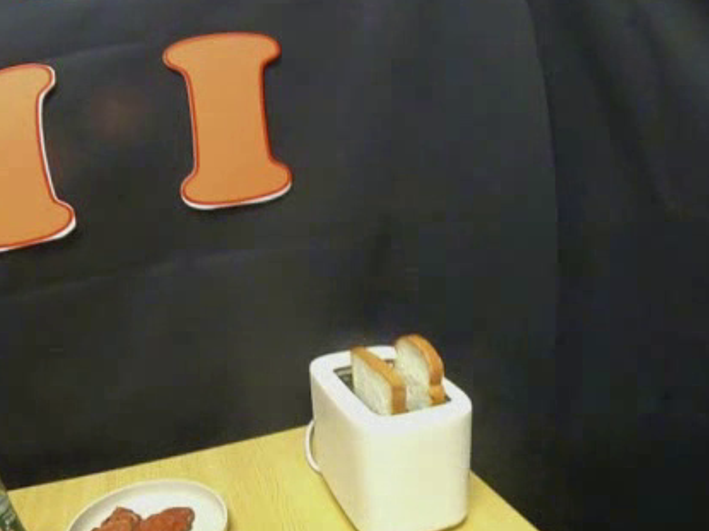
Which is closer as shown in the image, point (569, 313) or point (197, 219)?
point (197, 219)

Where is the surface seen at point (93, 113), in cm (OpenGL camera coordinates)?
(-36.7, 27.2, -71.3)

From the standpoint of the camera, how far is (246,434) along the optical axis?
0.845 meters

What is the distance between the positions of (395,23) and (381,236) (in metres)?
0.430

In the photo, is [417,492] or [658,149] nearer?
[417,492]

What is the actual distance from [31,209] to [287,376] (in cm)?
49.9

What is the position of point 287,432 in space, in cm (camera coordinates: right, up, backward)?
(-9.7, -27.4, -75.9)

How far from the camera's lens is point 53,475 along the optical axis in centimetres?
72.5

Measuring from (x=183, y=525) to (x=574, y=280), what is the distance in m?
0.776

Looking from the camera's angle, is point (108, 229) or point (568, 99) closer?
point (108, 229)

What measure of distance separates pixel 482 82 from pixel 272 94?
37.8cm

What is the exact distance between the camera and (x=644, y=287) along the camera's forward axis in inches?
31.34

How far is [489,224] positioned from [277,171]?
1.247ft

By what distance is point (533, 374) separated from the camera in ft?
3.307

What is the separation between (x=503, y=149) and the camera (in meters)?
0.954

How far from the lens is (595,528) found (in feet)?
2.757

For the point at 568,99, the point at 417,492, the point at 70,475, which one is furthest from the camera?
the point at 568,99

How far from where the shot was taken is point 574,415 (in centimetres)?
91.9

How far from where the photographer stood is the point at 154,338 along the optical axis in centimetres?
77.8

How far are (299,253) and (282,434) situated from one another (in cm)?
31.2

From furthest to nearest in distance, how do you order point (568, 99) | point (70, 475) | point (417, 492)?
point (568, 99) > point (70, 475) > point (417, 492)

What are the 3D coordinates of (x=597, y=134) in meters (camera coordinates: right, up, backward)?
(0.417, 0.279, -0.872)

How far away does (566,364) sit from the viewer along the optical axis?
947 millimetres
